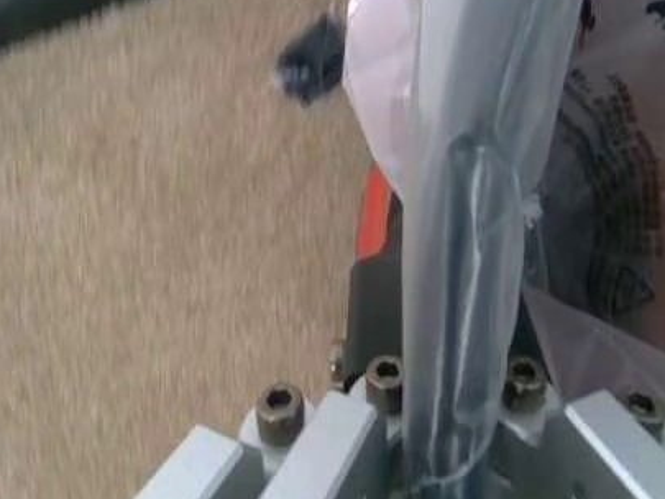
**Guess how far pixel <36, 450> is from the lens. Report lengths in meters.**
Looks like 0.412 meters.

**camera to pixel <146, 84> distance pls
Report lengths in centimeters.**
The camera is 44.3 centimeters from pixel <146, 84>.

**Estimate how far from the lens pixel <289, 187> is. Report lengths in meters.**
Pixel <289, 187> sits about 0.420 meters away.

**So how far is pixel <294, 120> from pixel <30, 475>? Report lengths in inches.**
It comes to 10.9 inches.

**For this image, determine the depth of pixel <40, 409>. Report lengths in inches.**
I'd estimate 16.4 inches.

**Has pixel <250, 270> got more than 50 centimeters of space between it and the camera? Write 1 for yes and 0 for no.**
0

